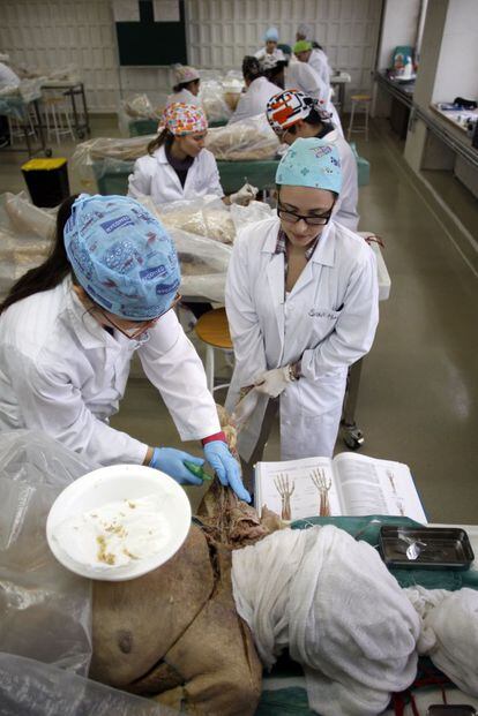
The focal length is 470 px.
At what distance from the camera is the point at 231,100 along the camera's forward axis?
564 cm

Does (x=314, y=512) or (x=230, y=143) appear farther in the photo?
(x=230, y=143)

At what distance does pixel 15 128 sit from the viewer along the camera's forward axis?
8.23m

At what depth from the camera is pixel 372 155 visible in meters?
6.91

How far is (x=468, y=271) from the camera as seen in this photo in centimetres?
420

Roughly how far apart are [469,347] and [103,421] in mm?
2701

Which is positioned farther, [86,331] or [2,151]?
[2,151]

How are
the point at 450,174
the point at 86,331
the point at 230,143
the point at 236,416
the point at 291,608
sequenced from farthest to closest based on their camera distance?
the point at 450,174
the point at 230,143
the point at 236,416
the point at 86,331
the point at 291,608

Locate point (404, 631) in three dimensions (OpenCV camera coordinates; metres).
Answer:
(0.29, 0.47, 0.82)

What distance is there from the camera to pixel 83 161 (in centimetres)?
398

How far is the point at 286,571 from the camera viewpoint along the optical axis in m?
0.86

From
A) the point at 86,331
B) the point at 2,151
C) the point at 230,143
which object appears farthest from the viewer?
the point at 2,151

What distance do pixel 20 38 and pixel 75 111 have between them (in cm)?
211

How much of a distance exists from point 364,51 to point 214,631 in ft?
33.0

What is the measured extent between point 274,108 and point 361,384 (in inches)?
66.1

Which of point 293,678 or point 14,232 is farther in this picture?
point 14,232

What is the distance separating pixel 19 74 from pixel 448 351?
801 centimetres

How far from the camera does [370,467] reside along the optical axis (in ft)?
4.82

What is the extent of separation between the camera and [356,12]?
819cm

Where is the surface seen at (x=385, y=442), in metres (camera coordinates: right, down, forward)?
(0.81, 0.47, 2.61)

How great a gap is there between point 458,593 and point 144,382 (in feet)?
7.86

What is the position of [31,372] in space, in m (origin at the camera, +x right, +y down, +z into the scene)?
(-0.50, 0.04, 1.14)

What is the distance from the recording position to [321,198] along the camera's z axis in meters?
1.52
